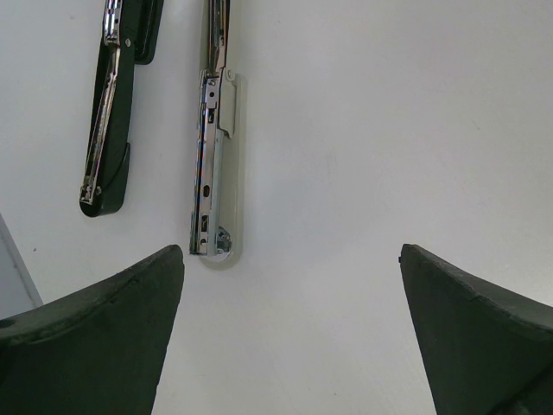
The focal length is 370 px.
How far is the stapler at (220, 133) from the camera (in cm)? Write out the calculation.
Real size ≈ 3.2 cm
Edge pixels: (198, 132), (238, 134)
Size in the image = √((238 − 198)² + (134 − 132)²) = 40 px
Depth = focal length × real size / size in the image = 370 × 3.2 / 40 = 29.6 cm
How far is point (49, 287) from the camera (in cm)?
35.1
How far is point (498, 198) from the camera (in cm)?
24.4
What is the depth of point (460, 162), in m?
0.250
